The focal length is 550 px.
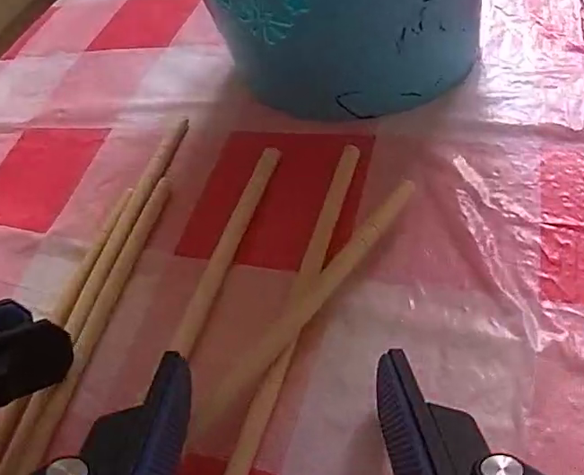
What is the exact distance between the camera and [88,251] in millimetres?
182

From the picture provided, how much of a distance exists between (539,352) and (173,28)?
22.7cm

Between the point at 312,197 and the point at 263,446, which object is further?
the point at 312,197

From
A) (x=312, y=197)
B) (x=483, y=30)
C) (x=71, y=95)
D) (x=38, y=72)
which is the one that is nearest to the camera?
(x=312, y=197)

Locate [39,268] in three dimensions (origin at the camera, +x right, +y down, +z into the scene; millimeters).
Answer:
(-90, 11, 182)

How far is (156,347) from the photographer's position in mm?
153

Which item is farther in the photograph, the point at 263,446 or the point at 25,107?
the point at 25,107

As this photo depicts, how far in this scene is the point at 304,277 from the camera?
6.15 inches

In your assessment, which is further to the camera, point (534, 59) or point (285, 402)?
point (534, 59)

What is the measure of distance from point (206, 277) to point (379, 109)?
83mm

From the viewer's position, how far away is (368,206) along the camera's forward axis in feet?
0.552

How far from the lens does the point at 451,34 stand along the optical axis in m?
0.172

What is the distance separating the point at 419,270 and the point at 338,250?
25 mm

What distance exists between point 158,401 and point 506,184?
0.390 ft

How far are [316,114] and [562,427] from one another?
0.432 feet

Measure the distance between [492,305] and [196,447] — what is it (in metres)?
0.085

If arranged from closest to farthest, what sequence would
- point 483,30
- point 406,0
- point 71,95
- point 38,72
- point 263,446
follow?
point 263,446
point 406,0
point 483,30
point 71,95
point 38,72

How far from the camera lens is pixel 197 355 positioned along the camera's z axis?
14.9 centimetres

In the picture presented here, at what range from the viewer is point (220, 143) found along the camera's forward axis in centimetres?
20.1

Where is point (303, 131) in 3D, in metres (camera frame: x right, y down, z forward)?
(0.004, -0.038, 0.195)

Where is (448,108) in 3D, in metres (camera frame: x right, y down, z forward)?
(0.055, -0.045, 0.186)

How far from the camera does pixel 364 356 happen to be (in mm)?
139

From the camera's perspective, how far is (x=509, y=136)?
171mm
